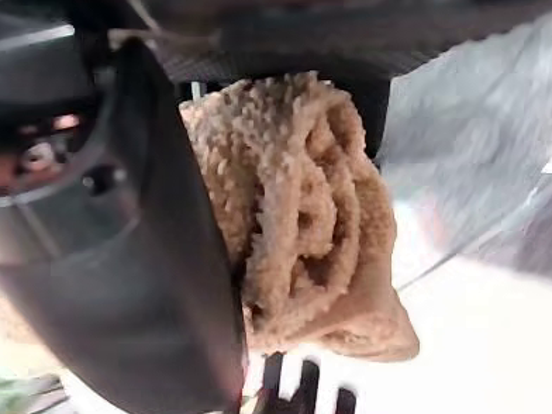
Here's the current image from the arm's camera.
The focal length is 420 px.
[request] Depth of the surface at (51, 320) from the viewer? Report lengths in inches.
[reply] That's 2.7 in.
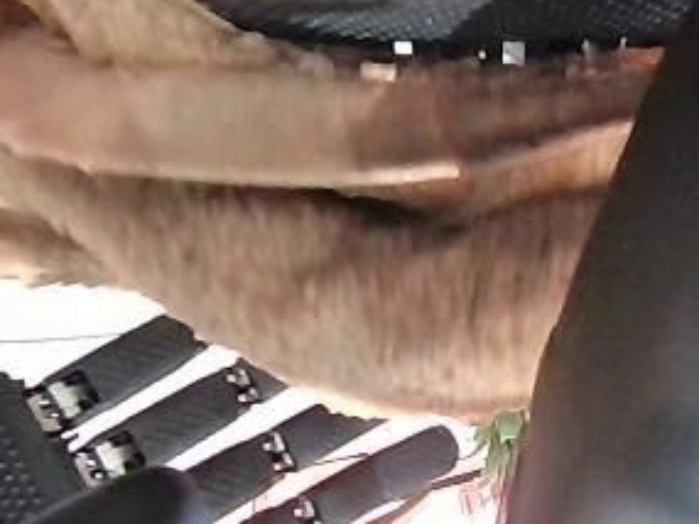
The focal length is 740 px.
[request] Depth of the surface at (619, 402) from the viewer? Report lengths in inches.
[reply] That's 2.7 in.
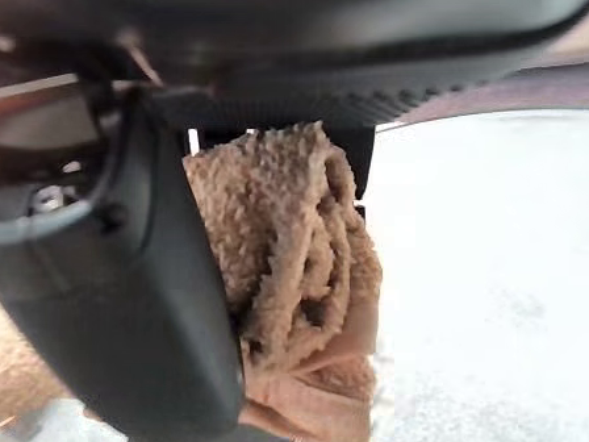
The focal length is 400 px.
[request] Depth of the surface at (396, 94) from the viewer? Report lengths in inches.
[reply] That's 2.6 in.
